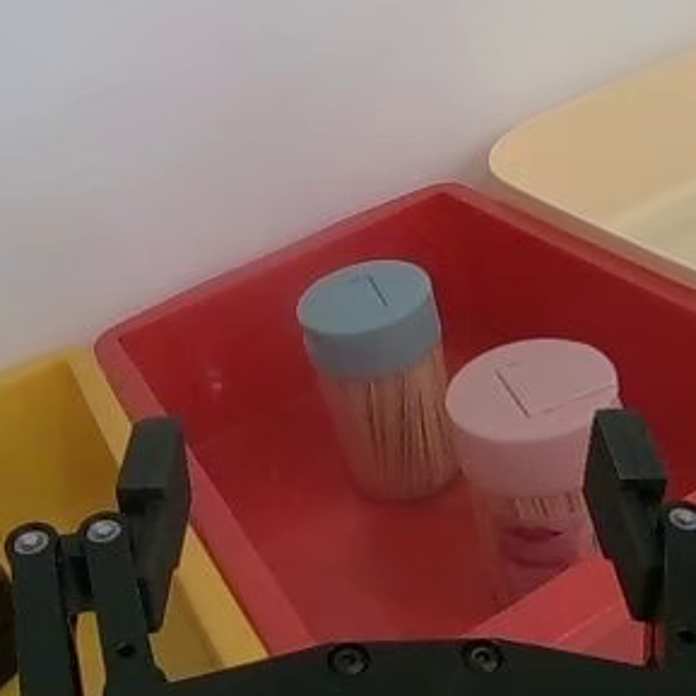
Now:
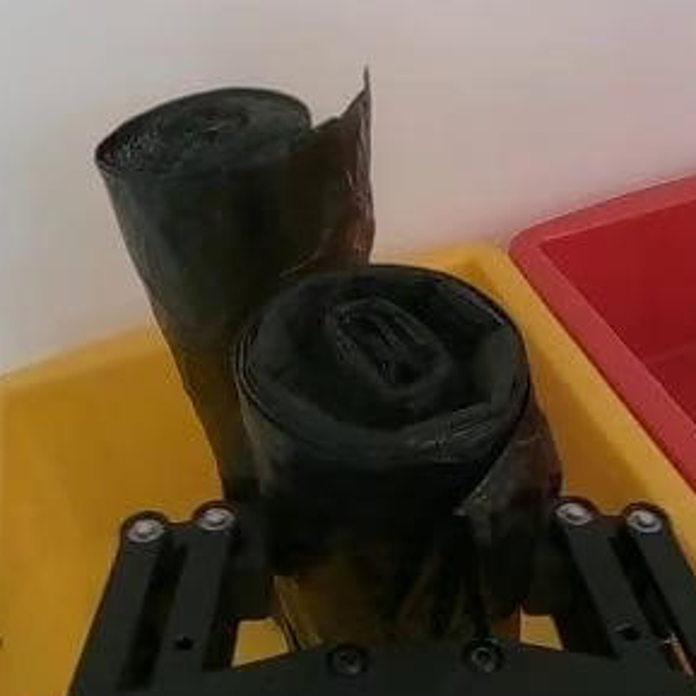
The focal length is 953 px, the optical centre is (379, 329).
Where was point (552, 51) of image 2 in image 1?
[99, 182]
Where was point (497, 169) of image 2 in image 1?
[76, 285]
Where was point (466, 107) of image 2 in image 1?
[32, 238]
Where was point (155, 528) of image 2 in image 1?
on the gripper
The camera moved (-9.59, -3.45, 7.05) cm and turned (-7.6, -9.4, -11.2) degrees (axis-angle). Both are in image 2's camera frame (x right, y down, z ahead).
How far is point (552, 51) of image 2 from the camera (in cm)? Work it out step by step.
In image 1: (99, 182)
Lens distortion: small
With the camera's turn undone = (99, 182) rotated by (7.6, 9.4, 11.2) degrees = (301, 19)
Shift in x = 301 - 552 = -251 px
Pixels from centre = 301 - 379 = -78 px
Depth = (focal length * move right - pixels from centre * move ahead) / shift = (953 * (-9.59) - (-78) * 7.05) / (-251) = (-9139.27 - (-549.9)) / (-251) = -8589.37 / (-251) = 34.2 cm
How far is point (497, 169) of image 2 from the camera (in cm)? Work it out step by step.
In image 1: (76, 285)
Lens distortion: small
With the camera's turn undone = (76, 285) rotated by (7.6, 9.4, 11.2) degrees = (262, 119)
Shift in x = 262 - 497 = -235 px
Pixels from centre = 262 - 379 = -117 px
Depth = (focal length * move right - pixels from centre * move ahead) / shift = (953 * (-9.59) - (-117) * 7.05) / (-235) = (-9139.27 - (-824.85)) / (-235) = -8314.42 / (-235) = 35.4 cm
